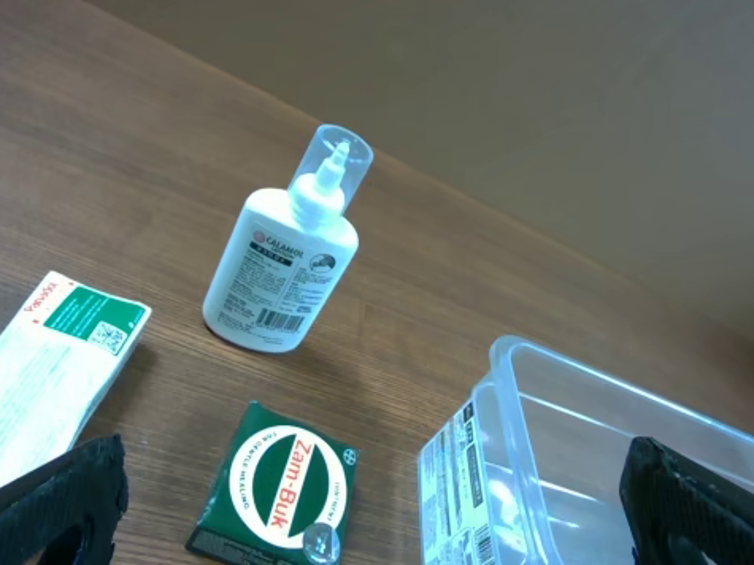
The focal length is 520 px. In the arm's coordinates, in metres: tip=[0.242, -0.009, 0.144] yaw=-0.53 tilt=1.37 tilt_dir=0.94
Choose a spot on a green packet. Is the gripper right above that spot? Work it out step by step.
Green packet: pixel (286, 476)
Going straight down, the gripper lands: below the image
Gap right in the image ≈ 0.023 m
Gap up in the image ≈ 0.073 m
Image right, in the arm's axes = (cos(yaw), sin(yaw)) = (cos(-0.53), sin(-0.53)) = (0.863, -0.506)
Image up, in the arm's axes = (-sin(yaw), cos(yaw)) = (0.506, 0.863)
Move = gap right * image right + gap up * image up = 0.023 * (0.863, -0.506) + 0.073 * (0.506, 0.863) = (0.057, 0.051) m
New position = tip + move = (0.242, -0.009) + (0.057, 0.051) = (0.299, 0.042) m
Distance to move = sqrt(0.057^2 + 0.051^2) = 0.076 m
Lined up (within 0.02 m)? 0.076 >= 0.02, so no
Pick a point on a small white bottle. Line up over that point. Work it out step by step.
Small white bottle: pixel (292, 245)
Going straight down, the gripper lands: below the image
Gap right in the image ≈ -0.009 m
Gap up in the image ≈ 0.160 m
Image right, in the arm's axes = (cos(yaw), sin(yaw)) = (cos(-0.53), sin(-0.53)) = (0.863, -0.506)
Image up, in the arm's axes = (-sin(yaw), cos(yaw)) = (0.506, 0.863)
Move = gap right * image right + gap up * image up = -0.009 * (0.863, -0.506) + 0.160 * (0.506, 0.863) = (0.073, 0.143) m
New position = tip + move = (0.242, -0.009) + (0.073, 0.143) = (0.315, 0.134) m
Distance to move = sqrt(0.073^2 + 0.143^2) = 0.161 m
Lined up before moving (within 0.02 m)? 0.161 >= 0.02, so no
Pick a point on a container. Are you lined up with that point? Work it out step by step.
Container: pixel (554, 400)
Going straight down, the gripper lands: below the image
Gap right in the image ≈ 0.154 m
Gap up in the image ≈ 0.129 m
Image right, in the arm's axes = (cos(yaw), sin(yaw)) = (cos(-0.53), sin(-0.53)) = (0.863, -0.506)
Image up, in the arm's axes = (-sin(yaw), cos(yaw)) = (0.506, 0.863)
Move = gap right * image right + gap up * image up = 0.154 * (0.863, -0.506) + 0.129 * (0.506, 0.863) = (0.198, 0.033) m
New position = tip + move = (0.242, -0.009) + (0.198, 0.033) = (0.440, 0.024) m
Distance to move = sqrt(0.198^2 + 0.033^2) = 0.201 m
Lined up (within 0.02 m)? 0.201 >= 0.02, so no
